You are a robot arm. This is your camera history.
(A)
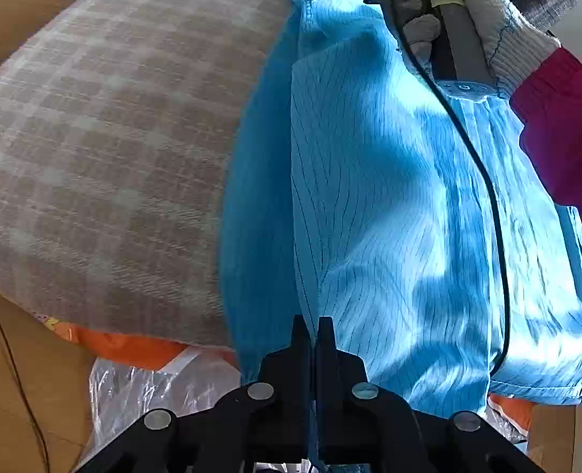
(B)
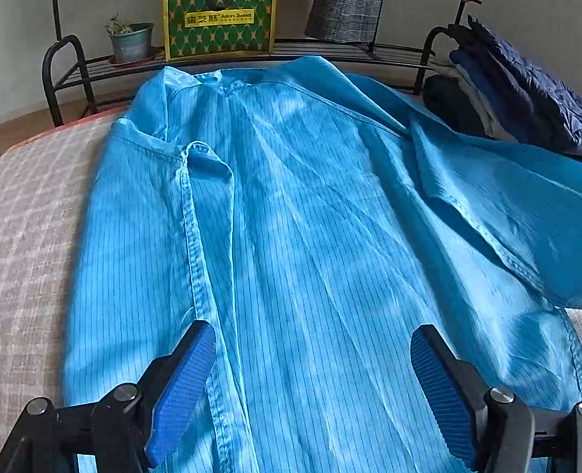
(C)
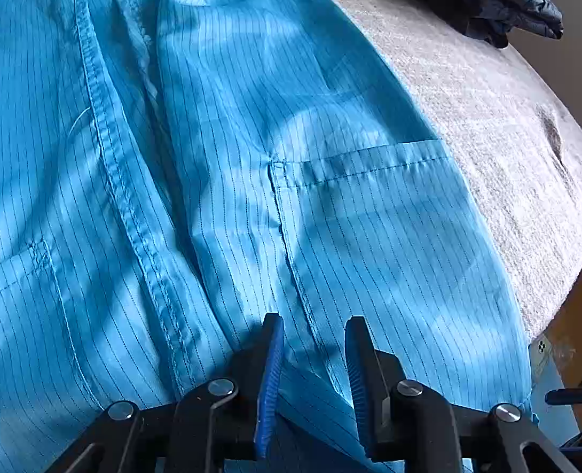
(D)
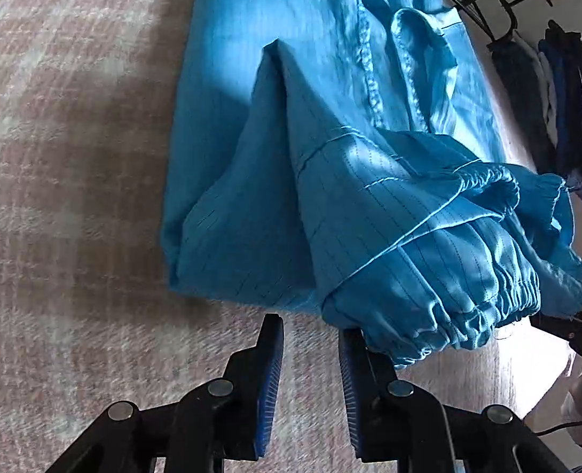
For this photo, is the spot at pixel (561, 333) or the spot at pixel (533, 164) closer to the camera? the spot at pixel (561, 333)
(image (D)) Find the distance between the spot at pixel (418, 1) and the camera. 0.307 m
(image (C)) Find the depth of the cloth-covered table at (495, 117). 0.267 m
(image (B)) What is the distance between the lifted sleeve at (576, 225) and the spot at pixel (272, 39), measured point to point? 0.911 m
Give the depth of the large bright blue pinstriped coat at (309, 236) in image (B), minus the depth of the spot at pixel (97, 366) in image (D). 0.199 m
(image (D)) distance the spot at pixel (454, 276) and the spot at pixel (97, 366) 0.133 m
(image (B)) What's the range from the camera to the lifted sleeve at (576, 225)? 0.263 m
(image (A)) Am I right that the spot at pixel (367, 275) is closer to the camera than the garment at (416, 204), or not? yes
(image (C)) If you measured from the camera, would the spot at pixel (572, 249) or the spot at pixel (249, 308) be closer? the spot at pixel (249, 308)
